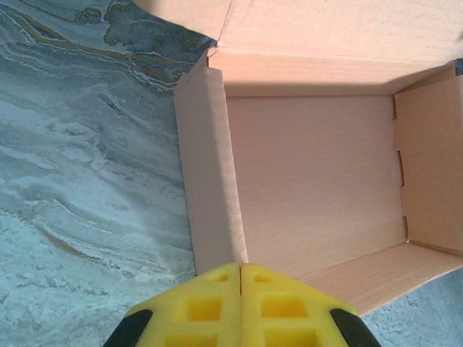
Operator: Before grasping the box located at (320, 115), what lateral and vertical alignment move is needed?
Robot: 46 mm to the right / 33 mm up
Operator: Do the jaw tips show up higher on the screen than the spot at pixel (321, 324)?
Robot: Yes
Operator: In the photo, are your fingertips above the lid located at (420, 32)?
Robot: No
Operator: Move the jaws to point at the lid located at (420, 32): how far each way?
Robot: 74 mm to the right / 75 mm up
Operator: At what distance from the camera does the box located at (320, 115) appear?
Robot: Roughly 158 mm
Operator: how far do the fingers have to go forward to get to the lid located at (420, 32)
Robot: Roughly 61 mm
